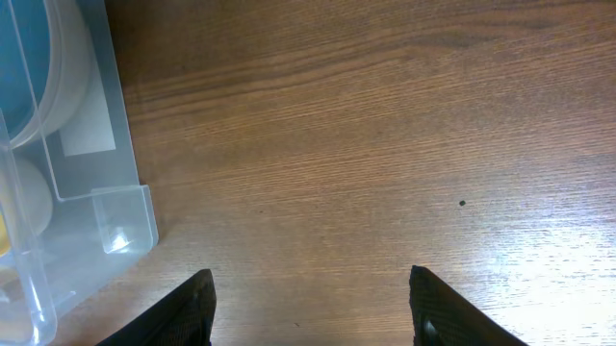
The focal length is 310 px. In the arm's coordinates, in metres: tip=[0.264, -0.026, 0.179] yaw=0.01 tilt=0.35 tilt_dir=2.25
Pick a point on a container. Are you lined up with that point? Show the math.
Container: at (78, 225)
Where the gripper would land: (353, 180)
Gap right in the image ≈ -0.276 m
Gap up in the image ≈ -0.056 m
Image right, in the arm's axes = (cos(yaw), sin(yaw)) = (cos(0.01), sin(0.01)) = (1.000, 0.010)
Image up, in the arm's axes = (-sin(yaw), cos(yaw)) = (-0.010, 1.000)
Move = gap right * image right + gap up * image up = -0.276 * (1.000, 0.010) + (-0.056) * (-0.010, 1.000) = (-0.275, -0.059) m
New position = tip + move = (0.264, -0.026) + (-0.275, -0.059) = (-0.011, -0.085) m
Distance to move = sqrt((-0.275)^2 + (-0.059)^2) = 0.281 m
Lined up (within 0.02 m)? 0.281 >= 0.02, so no
